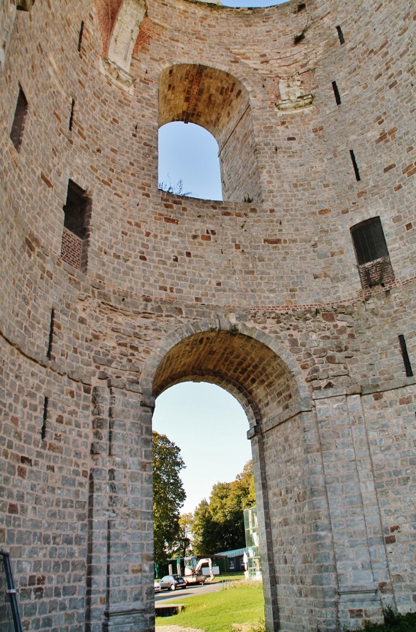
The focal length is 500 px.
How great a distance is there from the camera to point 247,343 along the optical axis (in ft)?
34.8

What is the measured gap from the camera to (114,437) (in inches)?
329

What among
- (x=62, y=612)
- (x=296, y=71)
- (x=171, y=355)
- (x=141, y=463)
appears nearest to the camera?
(x=62, y=612)

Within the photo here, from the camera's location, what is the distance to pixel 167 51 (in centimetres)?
1363

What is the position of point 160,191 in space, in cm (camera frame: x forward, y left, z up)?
(1145, 107, 284)

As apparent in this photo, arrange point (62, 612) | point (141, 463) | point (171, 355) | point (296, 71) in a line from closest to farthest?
point (62, 612) → point (141, 463) → point (171, 355) → point (296, 71)

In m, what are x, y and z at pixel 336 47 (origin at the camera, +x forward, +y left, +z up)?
(13.38, -3.43, 7.17)

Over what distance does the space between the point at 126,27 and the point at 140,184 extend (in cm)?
474

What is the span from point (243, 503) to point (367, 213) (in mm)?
35233

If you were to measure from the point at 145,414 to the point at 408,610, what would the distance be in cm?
534

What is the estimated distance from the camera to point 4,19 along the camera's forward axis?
6836 mm

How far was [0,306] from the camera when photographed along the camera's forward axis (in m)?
6.65

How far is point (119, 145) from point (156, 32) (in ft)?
15.5

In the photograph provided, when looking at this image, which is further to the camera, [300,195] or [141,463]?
[300,195]

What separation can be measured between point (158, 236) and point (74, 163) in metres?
2.24

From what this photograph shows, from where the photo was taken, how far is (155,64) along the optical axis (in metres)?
13.2

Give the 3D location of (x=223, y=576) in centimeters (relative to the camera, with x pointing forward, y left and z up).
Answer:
(3509, -110, -1820)

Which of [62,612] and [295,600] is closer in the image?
[62,612]

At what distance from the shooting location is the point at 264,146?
12.8m

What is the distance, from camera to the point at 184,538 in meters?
46.8

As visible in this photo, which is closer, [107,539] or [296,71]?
[107,539]

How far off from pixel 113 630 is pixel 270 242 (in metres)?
8.06

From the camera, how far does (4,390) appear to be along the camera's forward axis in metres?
6.50
